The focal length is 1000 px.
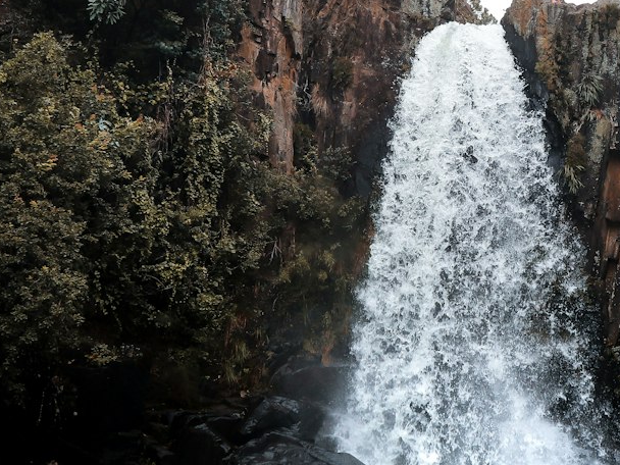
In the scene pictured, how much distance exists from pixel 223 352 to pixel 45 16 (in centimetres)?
786

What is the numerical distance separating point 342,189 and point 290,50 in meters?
3.73

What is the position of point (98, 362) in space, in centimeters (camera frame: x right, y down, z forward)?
(-325, 201, 1666)

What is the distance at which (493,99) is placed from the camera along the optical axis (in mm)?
24209

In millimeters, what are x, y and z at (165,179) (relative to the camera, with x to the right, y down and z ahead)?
(-2883, -1100, 21161)

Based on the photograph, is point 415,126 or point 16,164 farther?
point 415,126

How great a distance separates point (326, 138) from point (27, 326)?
456 inches

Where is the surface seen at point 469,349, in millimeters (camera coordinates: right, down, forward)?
(3490, 2546, 21883)

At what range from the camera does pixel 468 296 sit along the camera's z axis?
22.4 meters

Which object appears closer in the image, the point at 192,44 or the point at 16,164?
the point at 16,164

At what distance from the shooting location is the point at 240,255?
20715 millimetres

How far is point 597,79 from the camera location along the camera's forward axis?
22.8 metres

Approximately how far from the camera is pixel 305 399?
68.9ft

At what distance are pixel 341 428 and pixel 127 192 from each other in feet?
22.2

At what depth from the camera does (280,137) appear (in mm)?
24167

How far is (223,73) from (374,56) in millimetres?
5193

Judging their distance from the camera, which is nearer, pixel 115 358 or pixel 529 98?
pixel 115 358

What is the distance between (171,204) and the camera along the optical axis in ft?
64.1

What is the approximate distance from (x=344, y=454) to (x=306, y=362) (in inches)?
129

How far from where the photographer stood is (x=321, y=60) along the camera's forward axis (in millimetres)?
25779

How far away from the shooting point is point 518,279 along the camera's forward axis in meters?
22.3
